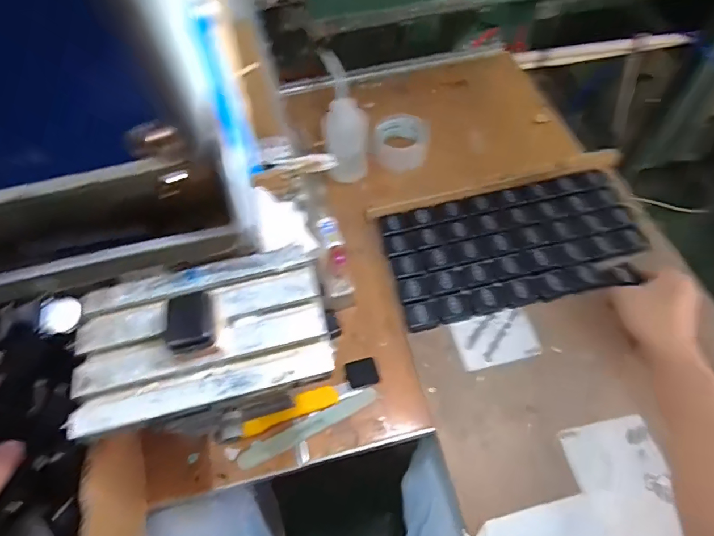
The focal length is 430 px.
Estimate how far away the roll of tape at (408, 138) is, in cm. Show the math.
Edge pixels: (401, 114), (401, 172)
Actual span ≈ 9.9 cm
Span in the image = 172 - 114 = 58 px
Depth = focal length × actual span / span in the image = 430 × 9.9 / 58 = 73.4 cm
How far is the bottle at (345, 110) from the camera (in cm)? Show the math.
Edge pixels: (332, 51), (339, 182)
Actual span ≈ 19.4 cm
Span in the image = √((339 - 332)² + (182 - 51)²) = 131 px
Depth = focal length × actual span / span in the image = 430 × 19.4 / 131 = 63.7 cm
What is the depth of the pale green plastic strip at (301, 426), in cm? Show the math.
Edge pixels: (236, 463), (375, 391)
Actual span ≈ 18.7 cm
Span in the image = √((375 - 236)² + (463 - 391)²) = 157 px
Depth = focal length × actual span / span in the image = 430 × 18.7 / 157 = 51.2 cm
